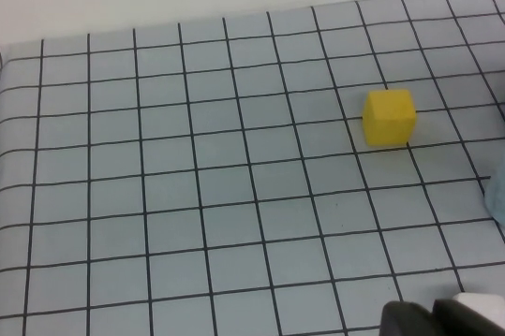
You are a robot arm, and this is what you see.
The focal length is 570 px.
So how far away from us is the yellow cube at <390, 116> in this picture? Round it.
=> about 54 cm
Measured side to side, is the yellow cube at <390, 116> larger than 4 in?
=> nope
